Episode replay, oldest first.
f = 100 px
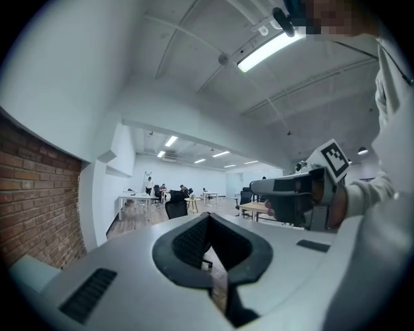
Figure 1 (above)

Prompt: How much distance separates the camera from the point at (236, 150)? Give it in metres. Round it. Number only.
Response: 2.6

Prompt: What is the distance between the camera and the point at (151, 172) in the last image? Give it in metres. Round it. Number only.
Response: 5.8

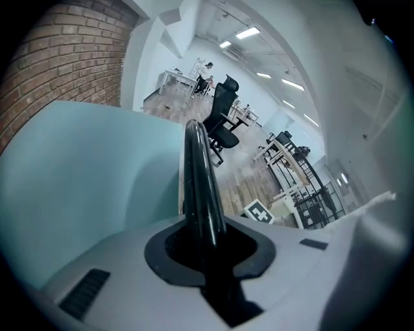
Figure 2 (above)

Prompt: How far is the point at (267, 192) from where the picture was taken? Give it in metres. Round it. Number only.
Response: 1.9

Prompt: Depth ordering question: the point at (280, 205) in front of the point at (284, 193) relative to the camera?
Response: yes

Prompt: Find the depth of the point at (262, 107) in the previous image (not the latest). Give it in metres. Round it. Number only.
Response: 2.4

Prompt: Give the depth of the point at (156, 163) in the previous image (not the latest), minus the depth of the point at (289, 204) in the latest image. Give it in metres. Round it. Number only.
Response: 4.7

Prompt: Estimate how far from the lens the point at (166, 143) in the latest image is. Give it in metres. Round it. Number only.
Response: 0.3

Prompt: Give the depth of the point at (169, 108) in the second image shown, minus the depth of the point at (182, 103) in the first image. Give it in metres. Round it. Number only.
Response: 0.4

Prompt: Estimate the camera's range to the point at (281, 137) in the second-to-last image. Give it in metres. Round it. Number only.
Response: 3.9

